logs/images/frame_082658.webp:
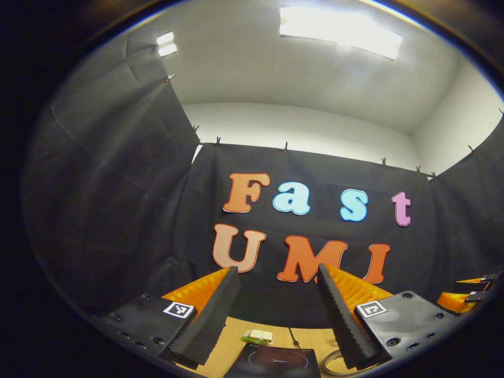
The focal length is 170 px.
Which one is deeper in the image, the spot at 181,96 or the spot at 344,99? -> the spot at 181,96
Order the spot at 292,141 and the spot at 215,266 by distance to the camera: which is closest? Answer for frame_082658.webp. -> the spot at 215,266
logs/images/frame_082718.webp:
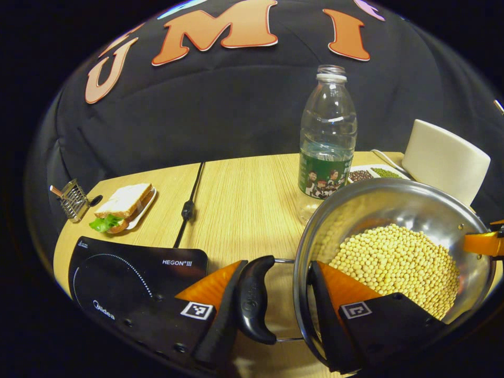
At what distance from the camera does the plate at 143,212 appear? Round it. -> roughly 1 foot
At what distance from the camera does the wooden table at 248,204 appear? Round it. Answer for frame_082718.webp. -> roughly 1 foot
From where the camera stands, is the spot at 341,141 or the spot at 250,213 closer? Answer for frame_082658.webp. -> the spot at 250,213
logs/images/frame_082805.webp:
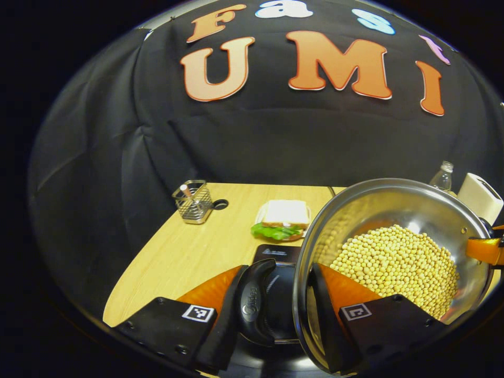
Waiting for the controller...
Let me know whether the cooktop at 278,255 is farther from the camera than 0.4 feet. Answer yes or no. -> yes
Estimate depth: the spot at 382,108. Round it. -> roughly 1 foot
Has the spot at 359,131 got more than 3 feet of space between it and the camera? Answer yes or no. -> no
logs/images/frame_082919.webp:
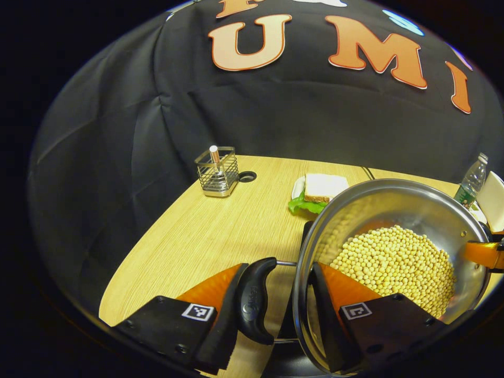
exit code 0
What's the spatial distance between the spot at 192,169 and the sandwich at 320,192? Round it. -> roughly 2 feet
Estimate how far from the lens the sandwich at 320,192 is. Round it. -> roughly 1 foot
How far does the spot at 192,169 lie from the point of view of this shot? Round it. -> roughly 2 feet
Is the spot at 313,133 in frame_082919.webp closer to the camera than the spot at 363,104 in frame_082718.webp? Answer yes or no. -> no
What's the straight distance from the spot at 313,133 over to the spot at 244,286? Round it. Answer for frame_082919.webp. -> roughly 2 feet
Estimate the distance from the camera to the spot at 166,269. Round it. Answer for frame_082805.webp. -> roughly 1 foot
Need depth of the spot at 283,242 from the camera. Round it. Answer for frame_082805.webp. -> roughly 1 foot
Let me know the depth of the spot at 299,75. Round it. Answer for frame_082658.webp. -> roughly 6 feet
